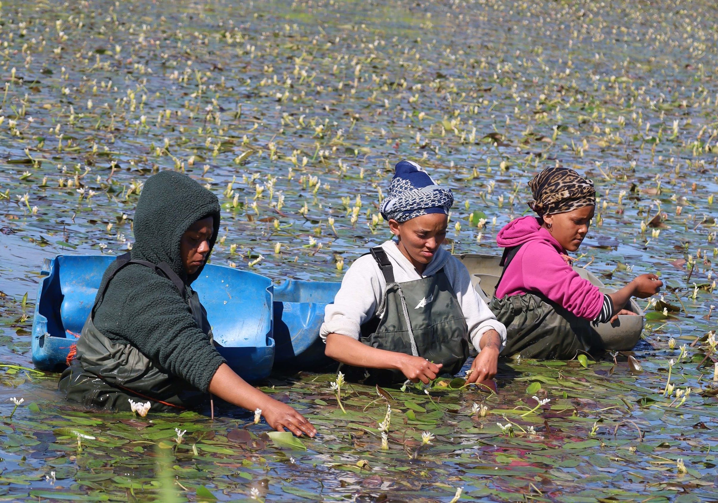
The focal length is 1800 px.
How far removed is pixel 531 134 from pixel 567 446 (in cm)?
1794

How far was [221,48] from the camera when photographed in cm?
3594

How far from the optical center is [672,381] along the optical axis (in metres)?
11.4

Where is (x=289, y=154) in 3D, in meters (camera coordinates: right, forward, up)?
(-0.86, 22.25, 1.20)

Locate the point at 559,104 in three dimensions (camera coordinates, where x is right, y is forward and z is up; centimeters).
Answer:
(355, 3197, 261)

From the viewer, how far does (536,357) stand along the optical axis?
12445mm

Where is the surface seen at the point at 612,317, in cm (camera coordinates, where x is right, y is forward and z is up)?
(172, 1223, -45)

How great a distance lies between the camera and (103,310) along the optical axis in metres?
9.11

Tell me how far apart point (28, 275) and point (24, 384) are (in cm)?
345

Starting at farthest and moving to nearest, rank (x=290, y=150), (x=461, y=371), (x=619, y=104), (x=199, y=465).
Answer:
(x=619, y=104) > (x=290, y=150) > (x=461, y=371) > (x=199, y=465)

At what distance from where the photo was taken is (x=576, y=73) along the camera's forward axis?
38812 mm

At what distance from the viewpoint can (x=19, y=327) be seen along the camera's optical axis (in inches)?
447

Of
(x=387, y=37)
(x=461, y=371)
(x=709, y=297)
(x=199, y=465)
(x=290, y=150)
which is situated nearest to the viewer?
(x=199, y=465)

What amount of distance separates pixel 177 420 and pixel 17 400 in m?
0.81

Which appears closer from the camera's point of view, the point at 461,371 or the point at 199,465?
the point at 199,465

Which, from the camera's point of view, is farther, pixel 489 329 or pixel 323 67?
pixel 323 67

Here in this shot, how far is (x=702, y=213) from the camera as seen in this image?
19969 mm

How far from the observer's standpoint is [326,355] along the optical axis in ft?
36.4

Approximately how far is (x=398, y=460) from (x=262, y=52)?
28.1 m

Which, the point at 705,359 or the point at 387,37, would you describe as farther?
the point at 387,37

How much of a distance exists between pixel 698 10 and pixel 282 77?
3440cm

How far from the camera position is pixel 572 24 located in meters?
54.2

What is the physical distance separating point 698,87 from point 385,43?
24.4ft
